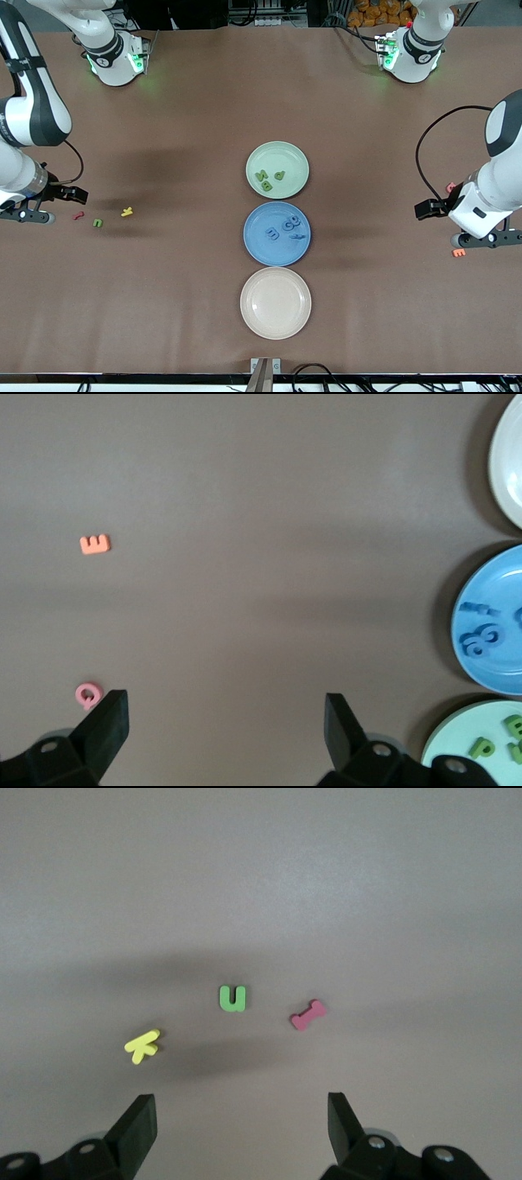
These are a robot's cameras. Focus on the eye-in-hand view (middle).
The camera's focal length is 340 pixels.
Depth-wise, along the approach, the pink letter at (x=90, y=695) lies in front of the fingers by 0.280 metres.
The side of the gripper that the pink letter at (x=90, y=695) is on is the left.
